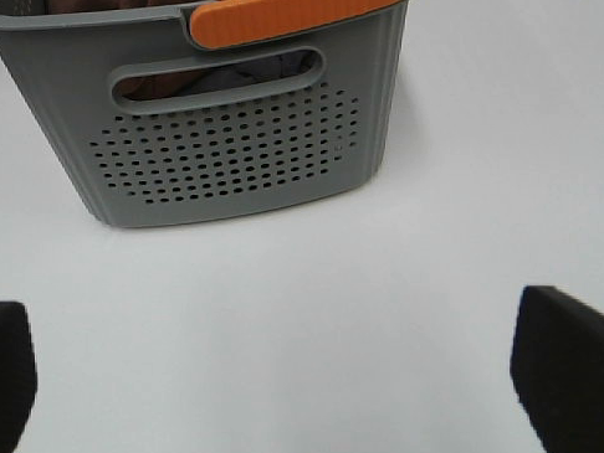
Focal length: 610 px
Q: Guess how far the grey basket @ x=234, y=168 is from the lens.
A: 15.7 in.
Q: depth check: the surface at x=556, y=303 vs the surface at x=82, y=200, which is farther
A: The surface at x=82, y=200.
Q: Depth estimate for the surface at x=188, y=255, please.
A: 17.1 in.
Q: Camera-to-surface at x=96, y=29 range?
A: 11.6 in.
Q: The surface at x=18, y=214 is less than 8 in from camera, true? Reply YES or NO.
A: NO.
